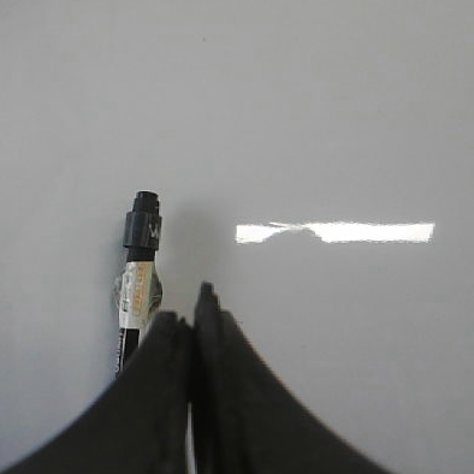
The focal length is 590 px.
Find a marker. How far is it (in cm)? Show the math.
Location: (140, 284)
Edges: (121, 282), (161, 284)
Span in pixels = √((161 − 121)² + (284 − 282)²) = 40 px
Actual span ≈ 2.5 cm
Depth = focal length × actual span ÷ span in pixels = 590 × 2.5 ÷ 40 = 36.9 cm
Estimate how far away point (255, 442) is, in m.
0.074
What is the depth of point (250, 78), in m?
0.388
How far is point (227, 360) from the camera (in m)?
0.098
